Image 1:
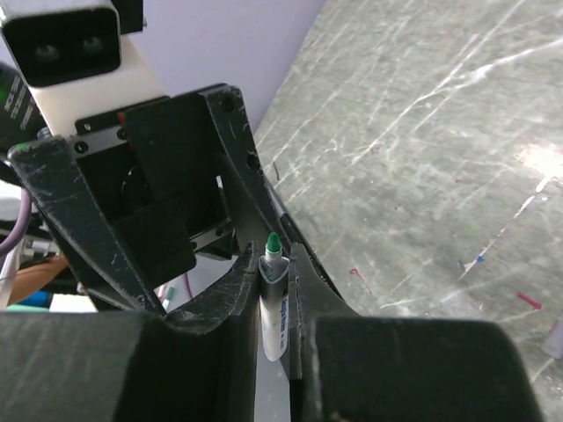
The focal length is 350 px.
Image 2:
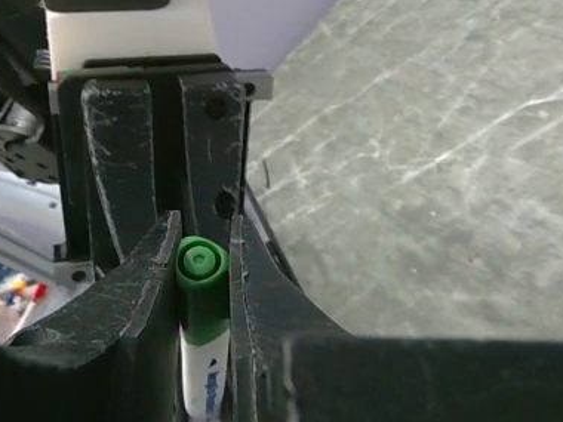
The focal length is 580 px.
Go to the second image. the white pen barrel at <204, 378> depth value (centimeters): 16.3
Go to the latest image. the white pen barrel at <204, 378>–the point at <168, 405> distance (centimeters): 5.5
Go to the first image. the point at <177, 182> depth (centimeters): 18.6
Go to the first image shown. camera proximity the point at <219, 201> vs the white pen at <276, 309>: white pen at <276, 309>
